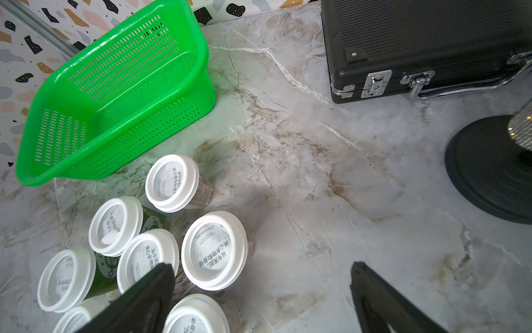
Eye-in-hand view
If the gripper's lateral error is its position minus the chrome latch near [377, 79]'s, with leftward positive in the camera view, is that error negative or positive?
Positive.
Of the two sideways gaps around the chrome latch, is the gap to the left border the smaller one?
No.
